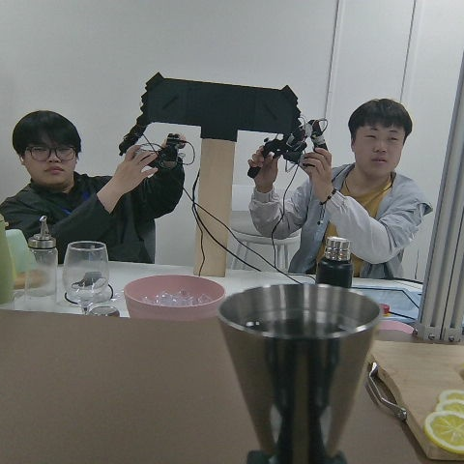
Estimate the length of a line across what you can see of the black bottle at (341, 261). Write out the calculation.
True size ≈ 5.7 cm
Endpoints: (322, 259), (352, 263)
Apparent size = √((352 - 322)² + (263 - 259)²) = 30 px
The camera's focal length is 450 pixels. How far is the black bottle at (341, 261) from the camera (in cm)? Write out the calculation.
Distance = focal length × true size / apparent size = 450 × 5.7 / 30 = 85.5 cm
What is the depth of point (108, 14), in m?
2.36
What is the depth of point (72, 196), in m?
1.53
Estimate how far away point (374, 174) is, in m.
1.49
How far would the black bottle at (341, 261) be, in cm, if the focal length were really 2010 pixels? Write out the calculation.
Distance = focal length × true size / apparent size = 2010 × 5.7 / 30 = 381.9 cm
